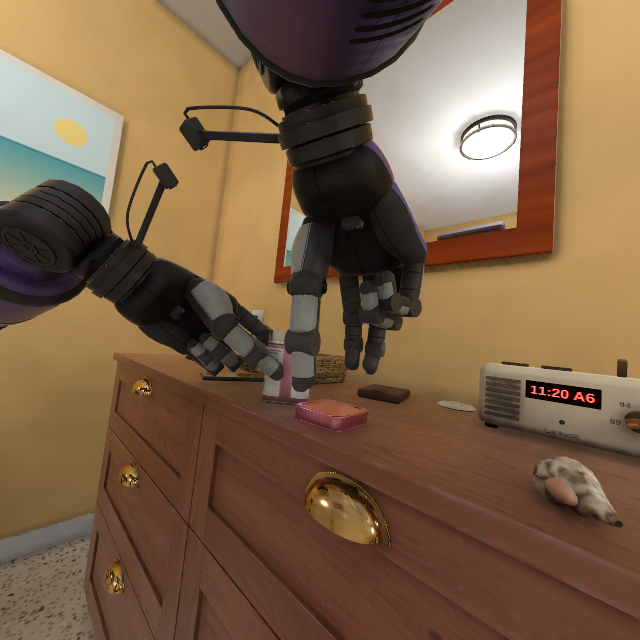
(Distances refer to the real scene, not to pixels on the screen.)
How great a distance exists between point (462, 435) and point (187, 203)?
1.60 metres

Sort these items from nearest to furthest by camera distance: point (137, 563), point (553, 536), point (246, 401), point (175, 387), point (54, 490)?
point (553, 536) → point (246, 401) → point (175, 387) → point (137, 563) → point (54, 490)

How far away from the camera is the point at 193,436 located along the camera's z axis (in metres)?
0.51

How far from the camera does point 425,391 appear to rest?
705 mm

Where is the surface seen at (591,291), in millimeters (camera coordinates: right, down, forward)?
(500, -53, 522)

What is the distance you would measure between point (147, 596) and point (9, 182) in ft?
4.44

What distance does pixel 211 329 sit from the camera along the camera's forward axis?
1.322ft

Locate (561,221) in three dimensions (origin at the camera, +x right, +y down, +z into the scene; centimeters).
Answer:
(48.1, -19.6, 56.4)

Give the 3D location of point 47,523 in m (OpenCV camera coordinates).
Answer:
(-1.066, 0.796, 1.108)

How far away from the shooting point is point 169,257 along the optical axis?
4.635ft

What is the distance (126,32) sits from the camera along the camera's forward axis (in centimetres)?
126.4

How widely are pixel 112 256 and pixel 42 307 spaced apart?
0.15 meters

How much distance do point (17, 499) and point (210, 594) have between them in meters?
1.18

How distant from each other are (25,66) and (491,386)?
1.77m

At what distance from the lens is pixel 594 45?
0.56m

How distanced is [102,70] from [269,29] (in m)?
1.67

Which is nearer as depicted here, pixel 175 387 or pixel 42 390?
pixel 175 387

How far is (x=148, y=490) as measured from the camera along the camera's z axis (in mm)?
624

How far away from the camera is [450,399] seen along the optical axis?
663 mm

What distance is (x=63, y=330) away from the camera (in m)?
1.13

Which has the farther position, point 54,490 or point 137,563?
point 54,490

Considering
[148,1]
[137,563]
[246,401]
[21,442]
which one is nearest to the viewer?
[246,401]

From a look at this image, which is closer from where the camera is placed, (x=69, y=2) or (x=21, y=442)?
(x=21, y=442)
